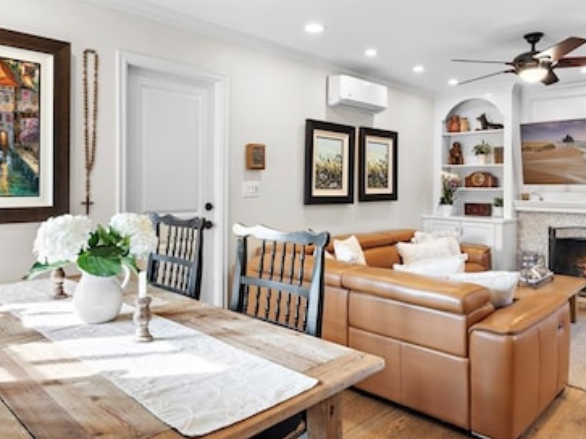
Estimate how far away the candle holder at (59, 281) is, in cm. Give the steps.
Opposite edges: (57, 268), (61, 299)
Actual size ≈ 13.8 cm
Size in the image = √((61 - 57)² + (299 - 268)²) = 31 px
Focal length ≈ 470 px
Depth = focal length × actual size / size in the image = 470 × 13.8 / 31 = 209.2 cm
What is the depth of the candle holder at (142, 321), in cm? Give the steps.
Opposite edges: (142, 295), (143, 342)
Actual size ≈ 14.9 cm
Size in the image = √((143 - 142)² + (342 - 295)²) = 47 px
Depth = focal length × actual size / size in the image = 470 × 14.9 / 47 = 149.0 cm
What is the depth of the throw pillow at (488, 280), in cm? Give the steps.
Opposite edges: (448, 277), (520, 277)
Actual size ≈ 40.0 cm
Size in the image = 520 - 448 = 72 px
Depth = focal length × actual size / size in the image = 470 × 40.0 / 72 = 261.1 cm
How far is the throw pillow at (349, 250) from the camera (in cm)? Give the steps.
Opposite edges: (333, 252), (364, 252)
Actual size ≈ 26.0 cm
Size in the image = 364 - 333 = 31 px
Depth = focal length × actual size / size in the image = 470 × 26.0 / 31 = 394.2 cm
